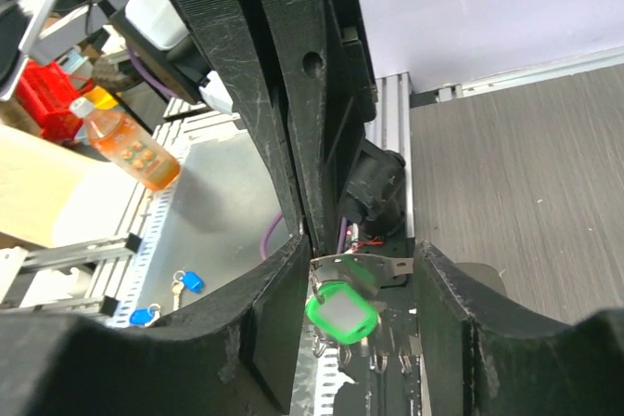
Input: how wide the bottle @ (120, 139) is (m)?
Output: The bottle @ (120, 139) is approximately 0.076 m in width.
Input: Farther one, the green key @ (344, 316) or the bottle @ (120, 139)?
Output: As for the green key @ (344, 316) and the bottle @ (120, 139), the farther away is the bottle.
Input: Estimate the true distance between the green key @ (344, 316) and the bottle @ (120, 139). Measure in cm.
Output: Measured in 3D, the distance from the green key @ (344, 316) to the bottle @ (120, 139) is 66.4 cm.
